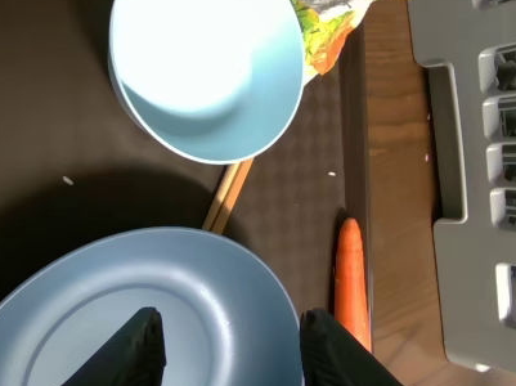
<question>To increase the distance from the small light-blue bowl seen at (203, 28), which vertical direction in the image should the gripper take?</question>
<answer>down</answer>
<question>Holding the camera still, in which sideways direction must the carrot seen at (350, 269) be moved to be centred in the image?</question>
<answer>left</answer>
<question>To put the carrot seen at (350, 269) where the small light-blue bowl seen at (203, 28) is, should it go right or left in the photo?</question>
<answer>left</answer>
